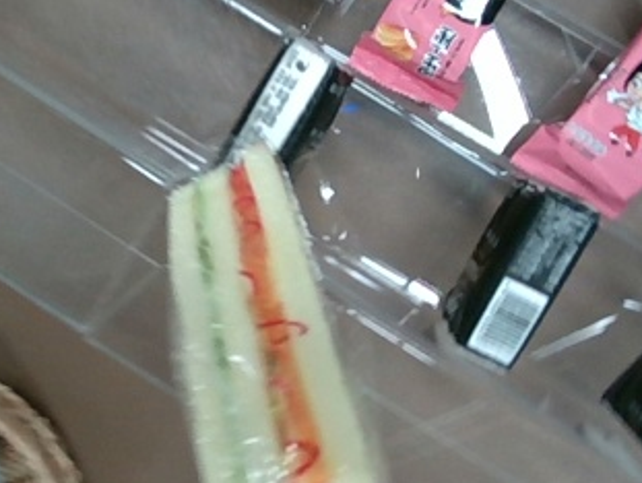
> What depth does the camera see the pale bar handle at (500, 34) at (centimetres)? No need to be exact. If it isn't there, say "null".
null
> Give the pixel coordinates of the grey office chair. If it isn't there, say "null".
null
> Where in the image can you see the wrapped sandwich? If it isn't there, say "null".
(265, 353)
